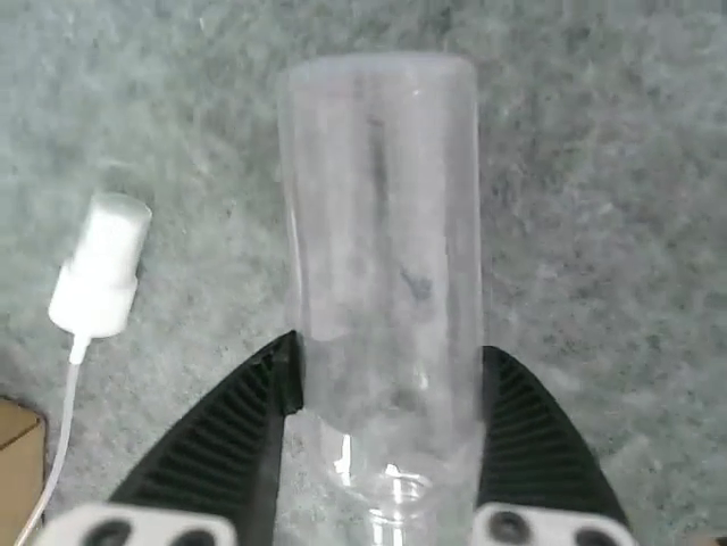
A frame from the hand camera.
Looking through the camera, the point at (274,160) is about 15.3 cm away.
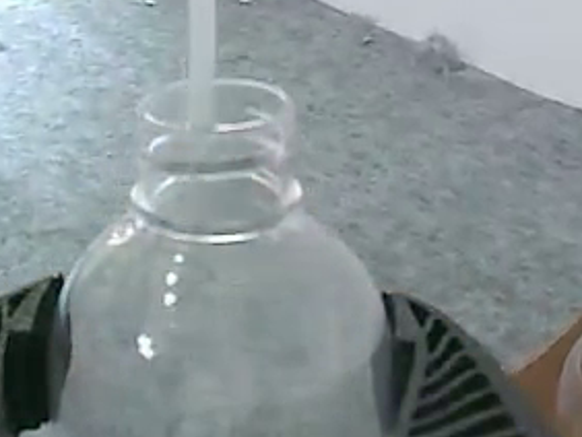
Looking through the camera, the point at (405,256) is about 40.8 cm away.
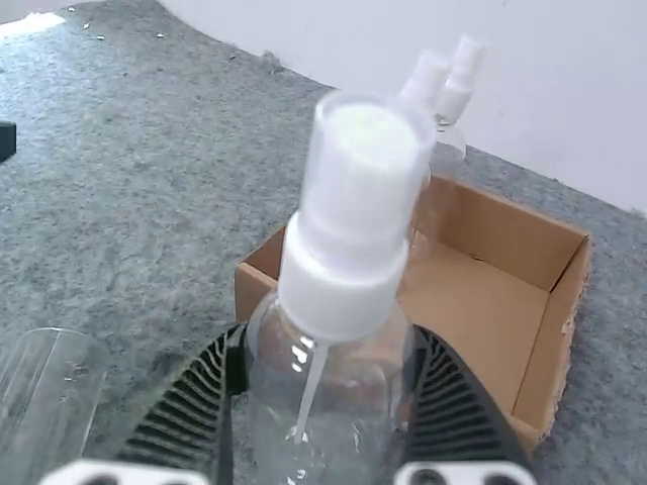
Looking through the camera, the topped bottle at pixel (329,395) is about 10.6 cm away.
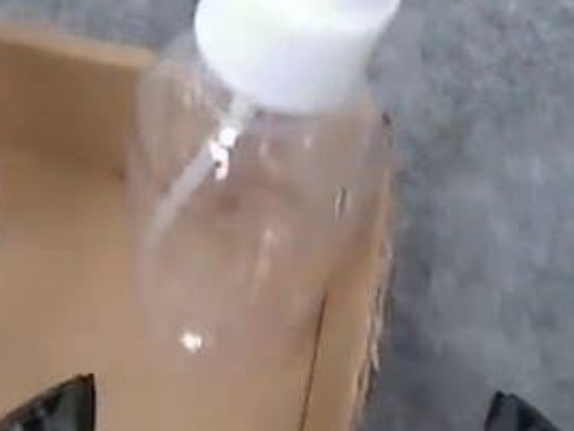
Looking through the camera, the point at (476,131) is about 25.8 cm away.
